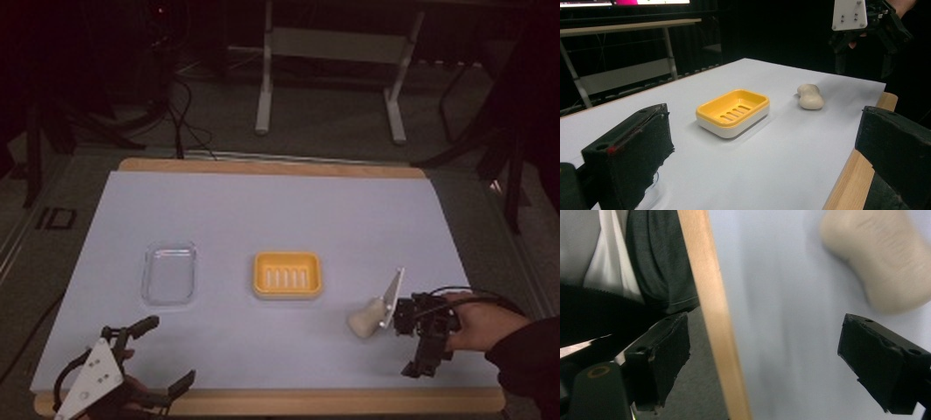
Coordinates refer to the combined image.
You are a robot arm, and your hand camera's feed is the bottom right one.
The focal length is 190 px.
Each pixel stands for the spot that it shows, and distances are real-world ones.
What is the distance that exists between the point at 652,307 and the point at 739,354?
8.45 inches

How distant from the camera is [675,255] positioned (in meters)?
0.247

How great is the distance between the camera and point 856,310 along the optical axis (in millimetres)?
159

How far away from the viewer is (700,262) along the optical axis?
0.612ft

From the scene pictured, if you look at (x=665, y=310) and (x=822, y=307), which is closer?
(x=822, y=307)

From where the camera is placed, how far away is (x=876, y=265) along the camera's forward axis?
0.401 feet

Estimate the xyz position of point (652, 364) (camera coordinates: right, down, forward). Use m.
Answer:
(-0.027, 0.014, 0.054)

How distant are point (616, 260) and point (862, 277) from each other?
28.4cm

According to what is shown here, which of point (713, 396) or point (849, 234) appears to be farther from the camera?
point (713, 396)

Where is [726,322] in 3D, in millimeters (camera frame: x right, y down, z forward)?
(-19, 8, 198)

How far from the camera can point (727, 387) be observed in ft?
0.724

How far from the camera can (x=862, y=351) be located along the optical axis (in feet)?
0.255

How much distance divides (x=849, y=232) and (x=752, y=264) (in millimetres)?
74

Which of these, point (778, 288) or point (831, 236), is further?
point (778, 288)

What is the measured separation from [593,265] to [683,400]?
96.4 cm

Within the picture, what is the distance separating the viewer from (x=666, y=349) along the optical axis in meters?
0.064

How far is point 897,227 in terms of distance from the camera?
11.5 centimetres

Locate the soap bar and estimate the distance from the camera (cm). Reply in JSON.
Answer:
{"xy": [883, 258], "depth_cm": 11.9}
